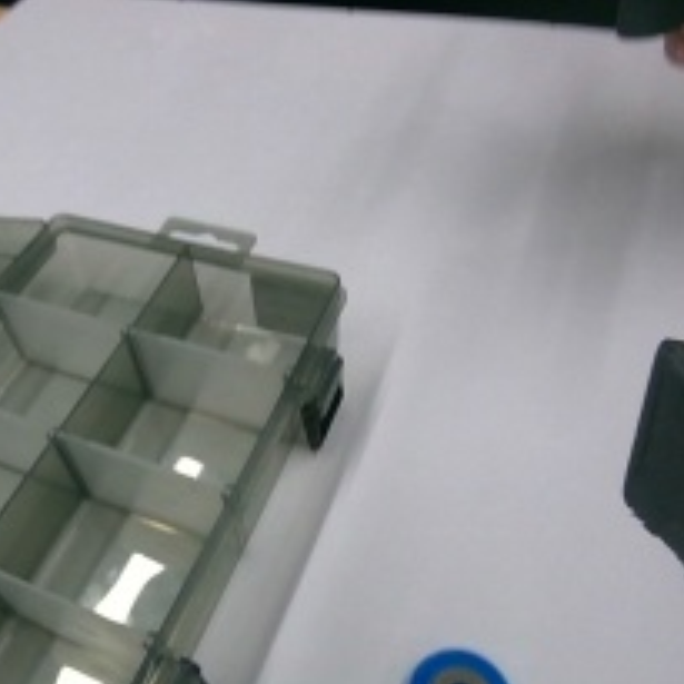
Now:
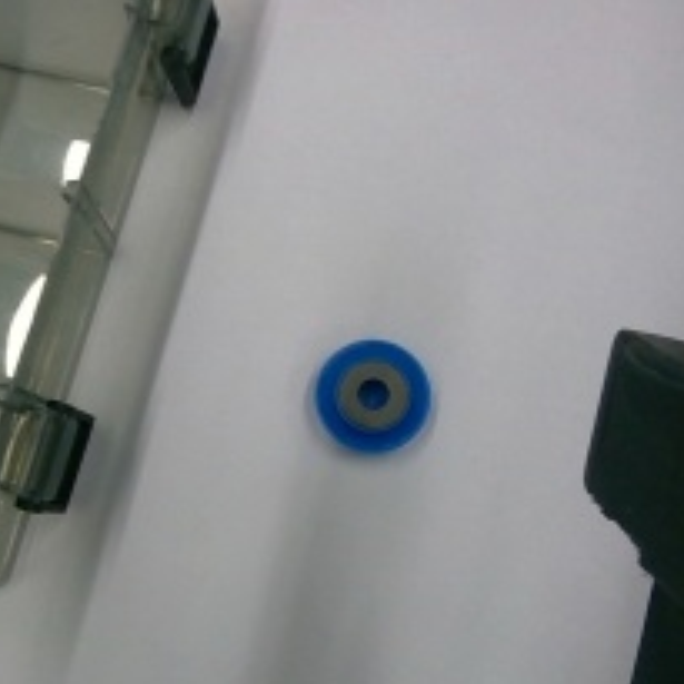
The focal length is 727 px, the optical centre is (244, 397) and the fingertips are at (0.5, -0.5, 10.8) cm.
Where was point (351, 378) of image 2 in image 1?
[441, 680]
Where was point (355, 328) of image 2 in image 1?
[445, 637]
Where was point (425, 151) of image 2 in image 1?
[503, 501]
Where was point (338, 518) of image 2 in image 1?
out of view
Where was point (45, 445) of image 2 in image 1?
out of view
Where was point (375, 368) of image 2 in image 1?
[463, 674]
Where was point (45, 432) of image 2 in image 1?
out of view
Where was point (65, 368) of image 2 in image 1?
[194, 633]
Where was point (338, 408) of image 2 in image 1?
out of view
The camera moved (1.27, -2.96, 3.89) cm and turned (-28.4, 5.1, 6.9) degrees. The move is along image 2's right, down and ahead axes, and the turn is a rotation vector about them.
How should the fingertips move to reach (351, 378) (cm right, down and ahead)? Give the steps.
Match in image 1: (441, 680)
Lens distortion: small
With the camera's turn undone = (441, 680) rotated by (28.4, -5.1, -6.9) degrees = (372, 285)
Disparity in y = 285 - 378 = -93 px
Pixels from centre = 285 - 397 = -112 px
Depth = (focal length * move down - pixels from centre * move ahead) / disparity = (727 * (-2.96) - (-112) * 3.89) / (-93) = (-2151.92 - (-435.68)) / (-93) = -1716.24 / (-93) = 18.5 cm
Right of the camera = (x - centre x) * depth / focal length = (351 - 244) * 18.5 / 727 = 2.7 cm
Down from the camera = (y - centre y) * depth / focal length = (378 - 397) * 18.5 / 727 = -0.5 cm
Offset = (right, down, depth) - fingertips = (2.7, -0.5, 18.5) - (0.5, -0.5, 10.8) = (2.2, 0.0, 7.7) cm
Between the fingers? no
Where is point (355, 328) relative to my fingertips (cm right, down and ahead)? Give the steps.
Match in image 1: (445, 637)
Lens distortion: small
With the camera's turn undone = (445, 637) rotated by (28.4, -5.1, -6.9) degrees = (376, 246)
Disparity in y = 246 - 328 = -82 px
Pixels from centre = 246 - 397 = -151 px
Depth = (focal length * move down - pixels from centre * move ahead) / disparity = (727 * (-2.96) - (-151) * 3.89) / (-82) = (-2151.92 - (-587.39)) / (-82) = -1564.53 / (-82) = 19.1 cm
Right of the camera = (x - centre x) * depth / focal length = (355 - 244) * 19.1 / 727 = 2.9 cm
Down from the camera = (y - centre y) * depth / focal length = (328 - 397) * 19.1 / 727 = -1.8 cm
Offset = (right, down, depth) - fingertips = (2.9, -1.8, 19.1) - (0.5, -0.5, 10.8) = (2.4, -1.3, 8.3) cm
Between the fingers? no
